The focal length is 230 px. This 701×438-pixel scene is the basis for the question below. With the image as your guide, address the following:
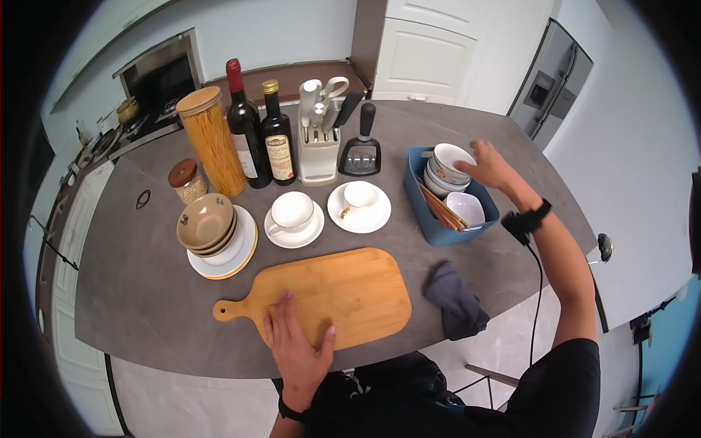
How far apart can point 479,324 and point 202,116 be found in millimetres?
681

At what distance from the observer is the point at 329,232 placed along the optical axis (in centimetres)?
47.7

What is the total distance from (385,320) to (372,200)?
250 millimetres

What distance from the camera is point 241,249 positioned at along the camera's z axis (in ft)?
1.36

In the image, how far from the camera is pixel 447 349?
126.2cm

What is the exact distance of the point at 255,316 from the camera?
1.168 ft

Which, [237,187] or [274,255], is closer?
[274,255]

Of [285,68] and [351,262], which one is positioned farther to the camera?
[285,68]

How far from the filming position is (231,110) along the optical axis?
35.3cm

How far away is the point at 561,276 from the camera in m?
0.26

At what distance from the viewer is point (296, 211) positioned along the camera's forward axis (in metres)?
0.44

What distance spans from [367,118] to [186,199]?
493 millimetres

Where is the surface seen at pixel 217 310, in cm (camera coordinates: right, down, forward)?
(-28.8, 17.2, 34.3)

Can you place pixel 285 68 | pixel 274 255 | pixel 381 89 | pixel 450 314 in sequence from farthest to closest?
pixel 285 68 → pixel 381 89 → pixel 274 255 → pixel 450 314

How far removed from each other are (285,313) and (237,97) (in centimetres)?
40.8

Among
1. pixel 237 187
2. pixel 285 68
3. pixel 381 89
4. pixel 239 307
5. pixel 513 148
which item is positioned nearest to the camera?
pixel 239 307

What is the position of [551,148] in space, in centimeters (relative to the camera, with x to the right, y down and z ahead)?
(205.2, -81.5, 174.8)

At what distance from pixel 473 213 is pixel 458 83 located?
1.18 m

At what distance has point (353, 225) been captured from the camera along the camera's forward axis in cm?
47.6

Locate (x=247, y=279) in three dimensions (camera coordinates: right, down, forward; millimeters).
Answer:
(-239, 115, 399)

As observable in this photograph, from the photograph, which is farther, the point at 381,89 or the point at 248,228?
the point at 381,89

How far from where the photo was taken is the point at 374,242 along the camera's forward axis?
48.5cm

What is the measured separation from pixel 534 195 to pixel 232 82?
57.0 cm
